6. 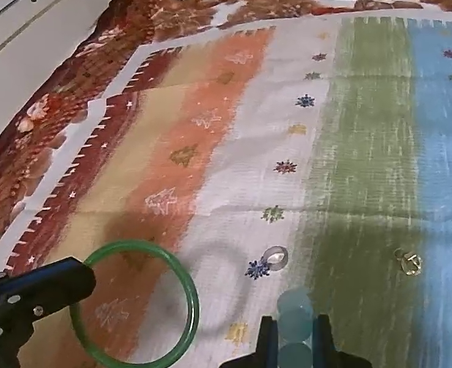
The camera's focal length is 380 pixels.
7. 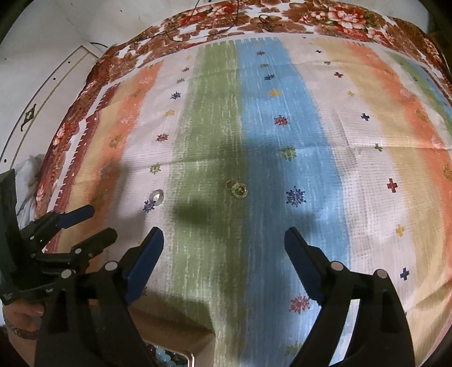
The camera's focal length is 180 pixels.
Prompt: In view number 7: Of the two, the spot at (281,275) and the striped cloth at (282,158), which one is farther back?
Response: the striped cloth at (282,158)

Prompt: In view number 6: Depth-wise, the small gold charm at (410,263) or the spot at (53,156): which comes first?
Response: the small gold charm at (410,263)

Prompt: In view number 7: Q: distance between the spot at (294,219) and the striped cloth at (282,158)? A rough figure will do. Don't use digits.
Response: seventy-seven millimetres

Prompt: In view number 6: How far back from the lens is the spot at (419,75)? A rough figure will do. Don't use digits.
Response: four hundred twenty-one millimetres

